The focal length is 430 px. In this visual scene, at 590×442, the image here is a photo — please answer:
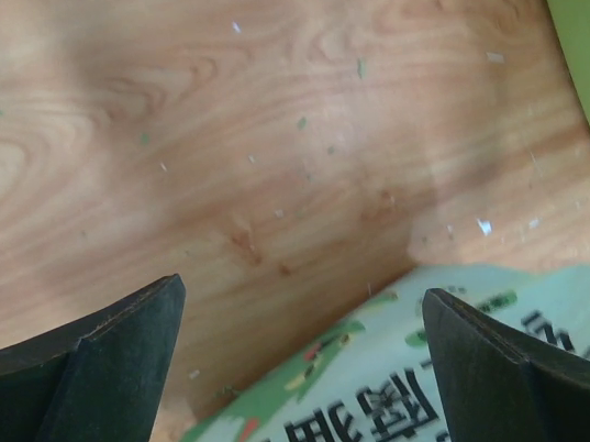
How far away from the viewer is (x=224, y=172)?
0.24 m

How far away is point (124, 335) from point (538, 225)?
30.5 centimetres

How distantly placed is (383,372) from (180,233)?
136 mm

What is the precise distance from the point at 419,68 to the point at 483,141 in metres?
0.07

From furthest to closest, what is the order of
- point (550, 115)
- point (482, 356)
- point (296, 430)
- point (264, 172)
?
point (550, 115), point (264, 172), point (296, 430), point (482, 356)

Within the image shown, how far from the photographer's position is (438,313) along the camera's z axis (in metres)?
0.12

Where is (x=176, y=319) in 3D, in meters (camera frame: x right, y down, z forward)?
(-0.039, 0.032, 0.141)

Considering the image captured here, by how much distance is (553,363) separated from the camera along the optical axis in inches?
3.01

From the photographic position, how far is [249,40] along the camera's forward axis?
217mm

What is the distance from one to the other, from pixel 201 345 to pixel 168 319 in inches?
6.04

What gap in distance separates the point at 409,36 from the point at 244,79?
0.309 ft

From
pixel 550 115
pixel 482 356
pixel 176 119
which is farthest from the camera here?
pixel 550 115

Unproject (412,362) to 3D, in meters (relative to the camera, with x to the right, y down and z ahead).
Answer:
(0.048, 0.058, 0.172)

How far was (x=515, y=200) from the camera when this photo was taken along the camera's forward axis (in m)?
0.30

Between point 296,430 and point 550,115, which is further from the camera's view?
point 550,115

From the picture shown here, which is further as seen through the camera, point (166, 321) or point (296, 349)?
point (296, 349)

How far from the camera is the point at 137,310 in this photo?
4.26 inches

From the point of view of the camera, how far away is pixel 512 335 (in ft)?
0.31

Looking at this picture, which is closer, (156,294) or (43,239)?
(156,294)

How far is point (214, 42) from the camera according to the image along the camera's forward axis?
0.21m

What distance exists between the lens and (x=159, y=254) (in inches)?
9.70

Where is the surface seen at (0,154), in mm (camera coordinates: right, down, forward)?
(-142, -32, 208)

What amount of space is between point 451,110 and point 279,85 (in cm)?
10.7
